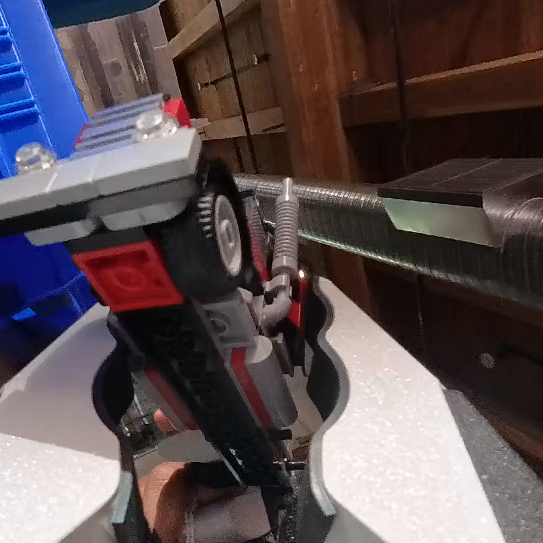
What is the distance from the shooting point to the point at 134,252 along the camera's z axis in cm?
8.8

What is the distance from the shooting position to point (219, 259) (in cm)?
8.7

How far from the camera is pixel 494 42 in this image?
312.3 cm

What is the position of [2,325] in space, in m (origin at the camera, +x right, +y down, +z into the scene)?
(-0.192, 0.041, 0.313)

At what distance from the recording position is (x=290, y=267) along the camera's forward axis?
0.13 m

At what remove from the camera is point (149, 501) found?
0.20 m

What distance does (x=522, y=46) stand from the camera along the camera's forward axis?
9.762 ft

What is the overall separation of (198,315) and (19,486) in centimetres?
4.6

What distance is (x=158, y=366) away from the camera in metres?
0.11

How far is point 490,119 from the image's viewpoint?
3.24 m

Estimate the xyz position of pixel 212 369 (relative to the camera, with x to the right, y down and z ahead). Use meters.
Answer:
(-0.015, 0.024, 0.107)

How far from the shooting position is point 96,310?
0.11m

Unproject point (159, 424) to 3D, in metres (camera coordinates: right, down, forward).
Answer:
(-0.045, 0.060, 0.172)
